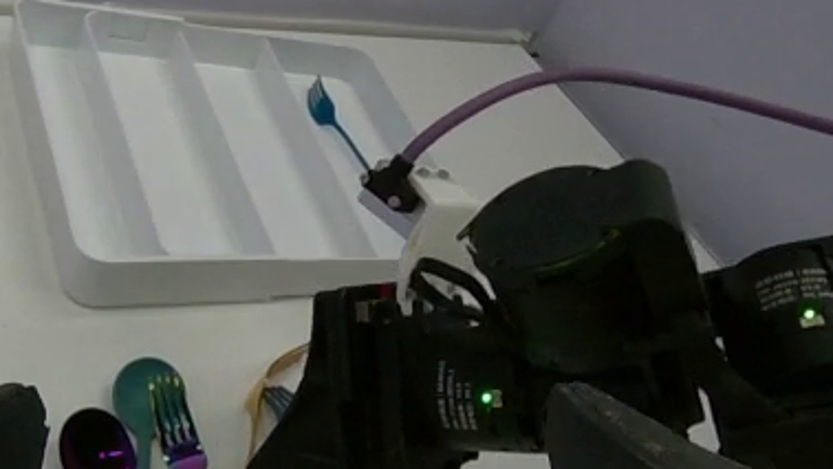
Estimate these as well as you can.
<question>Left or right of the claw is the fork at pixel (184,456)?
A. left B. right</question>
<answer>A</answer>
<question>how far in front of the tool tip is the fork at pixel (184,456), along the approach
A. 3.9 cm B. 7.7 cm C. 15.2 cm</question>
<answer>C</answer>
<question>Does the purple spoon lie left or right of the jaws?
A. right B. left</question>
<answer>B</answer>
<question>What's the along-axis gap between the gripper tips and the purple spoon?
A. 14.3 cm B. 7.1 cm</question>
<answer>A</answer>
